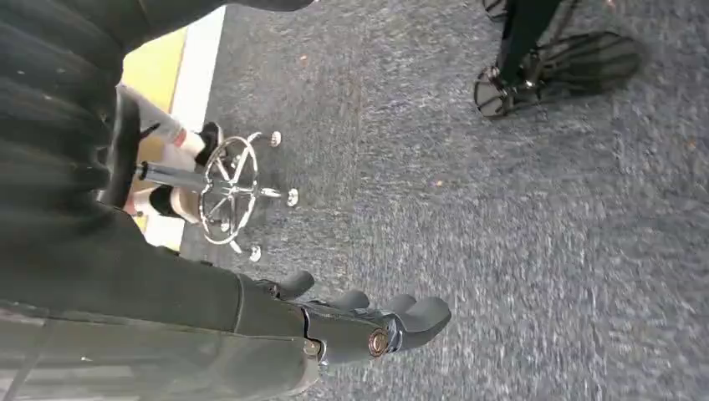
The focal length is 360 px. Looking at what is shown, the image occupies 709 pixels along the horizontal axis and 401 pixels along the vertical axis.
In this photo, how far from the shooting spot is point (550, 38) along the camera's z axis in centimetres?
59.1

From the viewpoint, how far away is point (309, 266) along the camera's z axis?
88.2 centimetres

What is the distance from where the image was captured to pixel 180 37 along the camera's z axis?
1.417 meters

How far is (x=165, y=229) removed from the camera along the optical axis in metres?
1.351

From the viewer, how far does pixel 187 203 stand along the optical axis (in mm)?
1026

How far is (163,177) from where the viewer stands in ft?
2.934

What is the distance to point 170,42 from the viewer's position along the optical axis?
4.561 ft

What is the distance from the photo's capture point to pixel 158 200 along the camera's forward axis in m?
1.051

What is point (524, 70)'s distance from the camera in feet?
1.873
